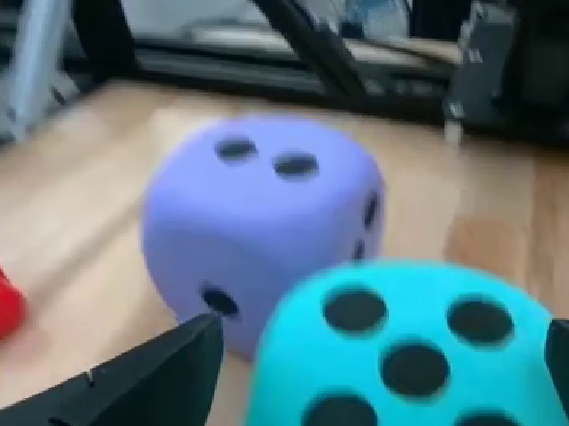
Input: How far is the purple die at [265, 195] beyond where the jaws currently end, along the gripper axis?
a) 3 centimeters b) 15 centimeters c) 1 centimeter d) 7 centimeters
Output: d
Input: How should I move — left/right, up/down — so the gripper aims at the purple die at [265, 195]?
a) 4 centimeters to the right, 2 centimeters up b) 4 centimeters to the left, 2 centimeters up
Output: b
